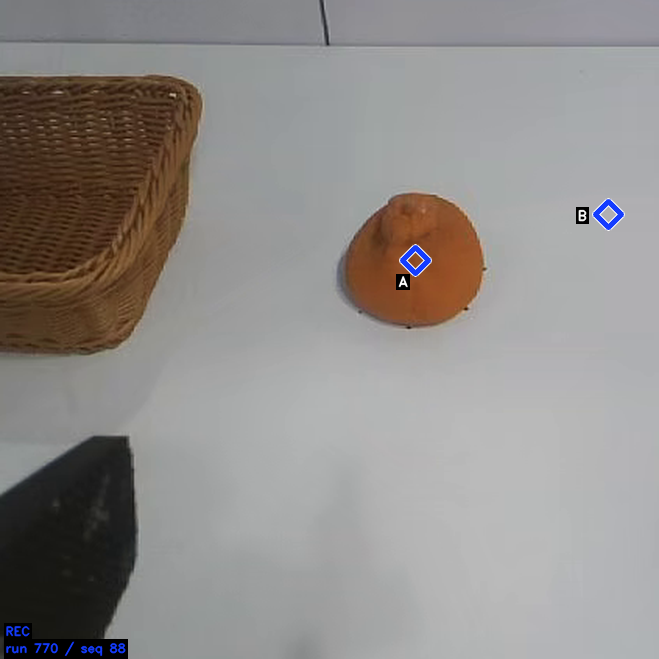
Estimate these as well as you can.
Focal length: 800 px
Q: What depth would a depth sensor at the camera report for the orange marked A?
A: 46.3 cm.
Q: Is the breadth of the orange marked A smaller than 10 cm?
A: Yes.
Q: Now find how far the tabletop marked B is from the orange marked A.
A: 15.1 cm.
